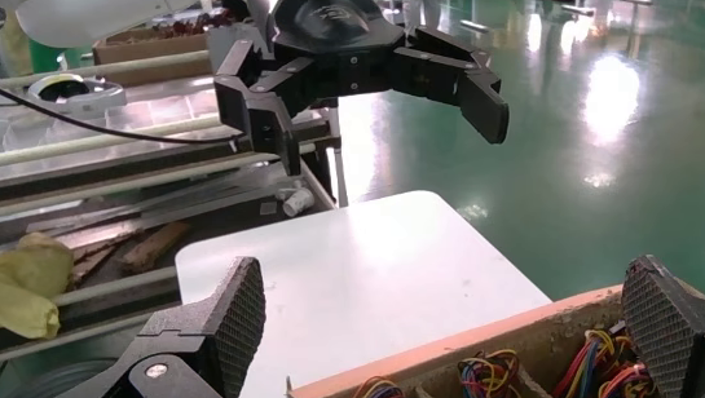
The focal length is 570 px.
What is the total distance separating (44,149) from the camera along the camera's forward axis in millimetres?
1291

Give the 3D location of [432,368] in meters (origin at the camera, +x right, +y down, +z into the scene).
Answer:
(0.068, 0.144, 0.465)

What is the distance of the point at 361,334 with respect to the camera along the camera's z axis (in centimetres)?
89.2

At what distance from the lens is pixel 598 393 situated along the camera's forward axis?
0.446 m

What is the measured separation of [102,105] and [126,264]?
1.437 feet

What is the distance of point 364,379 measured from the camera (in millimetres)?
465

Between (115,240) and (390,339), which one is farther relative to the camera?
(115,240)

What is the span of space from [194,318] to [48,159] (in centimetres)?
141.7

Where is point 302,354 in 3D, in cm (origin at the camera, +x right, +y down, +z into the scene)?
(-7.6, 23.9, 85.9)

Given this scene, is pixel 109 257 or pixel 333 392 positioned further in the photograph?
pixel 109 257

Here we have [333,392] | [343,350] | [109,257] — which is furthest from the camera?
[109,257]

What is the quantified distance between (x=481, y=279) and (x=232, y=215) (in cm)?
106.1

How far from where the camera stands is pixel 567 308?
50.0cm

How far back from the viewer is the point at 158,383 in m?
0.099

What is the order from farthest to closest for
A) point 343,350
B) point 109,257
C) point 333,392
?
point 109,257, point 343,350, point 333,392

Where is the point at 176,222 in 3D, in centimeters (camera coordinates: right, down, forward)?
(-54.4, 7.9, 181.9)

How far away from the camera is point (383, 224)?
1183mm

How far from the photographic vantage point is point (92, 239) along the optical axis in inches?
68.75

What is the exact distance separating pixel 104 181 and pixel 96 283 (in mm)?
358

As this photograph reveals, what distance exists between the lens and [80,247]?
168.3 centimetres

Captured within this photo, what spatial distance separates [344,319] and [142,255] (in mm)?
947

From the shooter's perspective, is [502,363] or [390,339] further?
[390,339]

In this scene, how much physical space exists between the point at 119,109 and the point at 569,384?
1.454m
